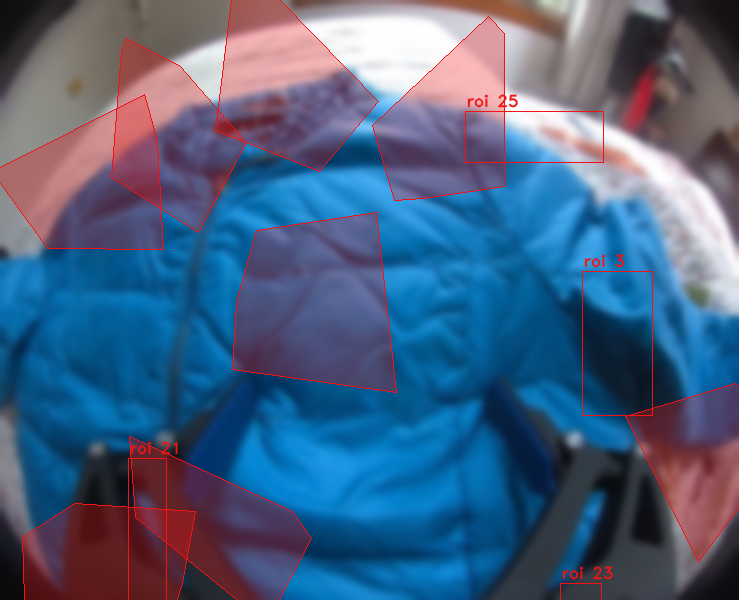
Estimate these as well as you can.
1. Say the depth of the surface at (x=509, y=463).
around 86 millimetres
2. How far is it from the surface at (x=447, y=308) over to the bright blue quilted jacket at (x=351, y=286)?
around 41 millimetres
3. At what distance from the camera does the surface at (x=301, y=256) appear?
around 126 millimetres
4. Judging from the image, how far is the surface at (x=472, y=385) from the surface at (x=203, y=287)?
around 130 millimetres
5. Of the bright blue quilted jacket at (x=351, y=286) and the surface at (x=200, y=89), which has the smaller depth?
the bright blue quilted jacket at (x=351, y=286)
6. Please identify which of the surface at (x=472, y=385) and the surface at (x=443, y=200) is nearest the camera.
the surface at (x=472, y=385)
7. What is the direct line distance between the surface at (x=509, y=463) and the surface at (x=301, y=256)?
around 124 millimetres
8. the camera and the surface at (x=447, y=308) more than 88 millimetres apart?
yes
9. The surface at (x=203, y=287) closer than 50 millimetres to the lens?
no
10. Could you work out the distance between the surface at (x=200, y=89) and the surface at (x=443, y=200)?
around 418 millimetres
